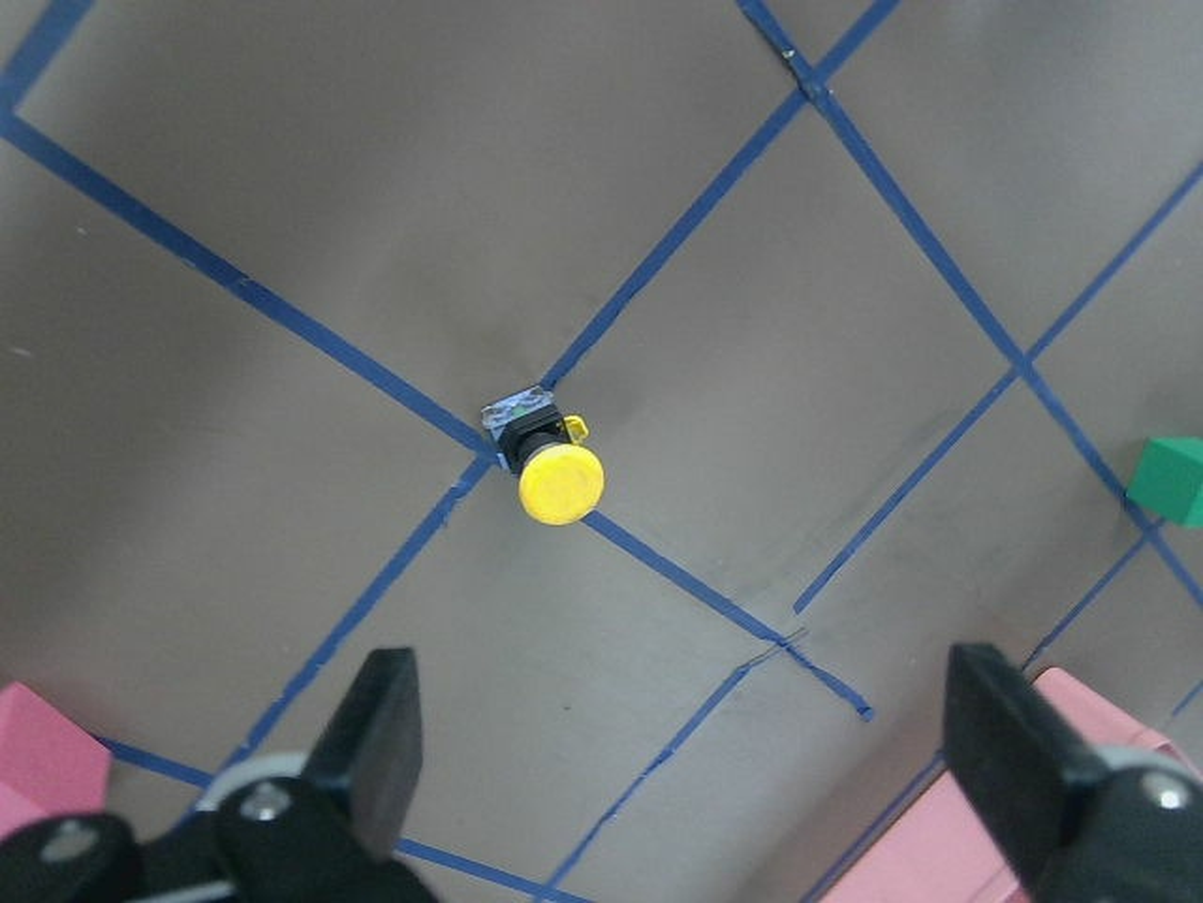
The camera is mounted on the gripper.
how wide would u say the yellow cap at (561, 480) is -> 1.5 inches
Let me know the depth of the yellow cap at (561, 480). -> 14.9 inches
